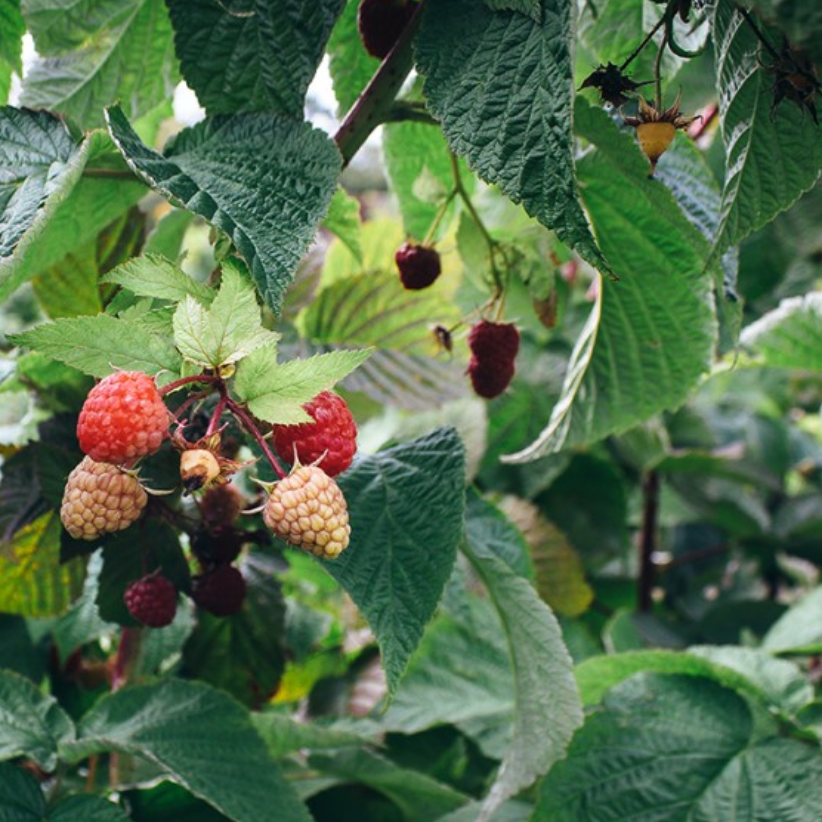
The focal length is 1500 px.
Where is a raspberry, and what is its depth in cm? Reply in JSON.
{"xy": [121, 419], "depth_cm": 31.4}
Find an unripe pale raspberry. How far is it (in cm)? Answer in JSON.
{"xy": [308, 513], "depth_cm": 31.1}
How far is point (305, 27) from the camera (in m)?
0.37
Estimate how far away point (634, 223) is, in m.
0.43
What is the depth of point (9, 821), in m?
0.43
